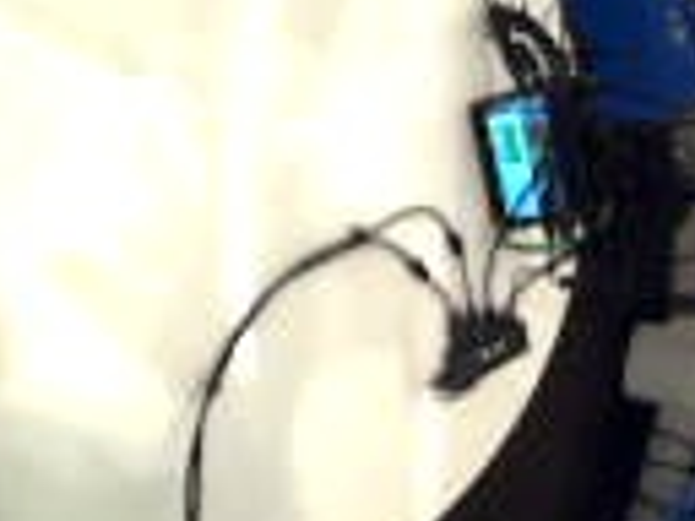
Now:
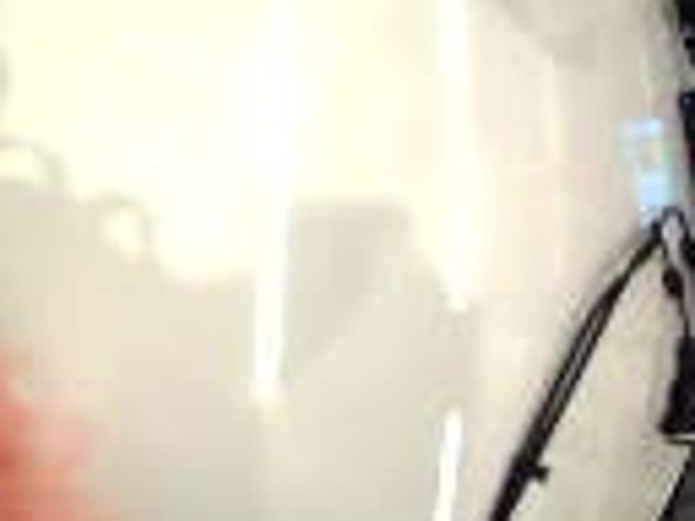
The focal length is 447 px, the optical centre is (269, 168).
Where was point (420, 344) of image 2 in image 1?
[99, 300]
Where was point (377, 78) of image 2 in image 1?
[67, 159]
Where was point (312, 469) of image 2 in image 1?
[39, 357]
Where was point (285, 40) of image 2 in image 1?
[15, 147]
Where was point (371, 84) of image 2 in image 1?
[64, 162]
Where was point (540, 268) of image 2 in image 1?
[208, 262]
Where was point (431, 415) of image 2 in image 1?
[113, 341]
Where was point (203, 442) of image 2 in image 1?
out of view
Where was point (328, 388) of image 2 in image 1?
[42, 315]
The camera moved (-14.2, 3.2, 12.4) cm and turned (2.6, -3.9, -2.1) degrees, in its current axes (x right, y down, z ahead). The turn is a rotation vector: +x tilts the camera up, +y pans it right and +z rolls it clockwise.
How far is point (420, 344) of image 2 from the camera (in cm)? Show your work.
In image 1: (99, 300)
Lens distortion: too large to triangulate
Depth: about 13.6 cm
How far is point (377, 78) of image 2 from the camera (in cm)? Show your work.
In image 1: (67, 159)
Lens distortion: too large to triangulate
Depth: about 14.2 cm
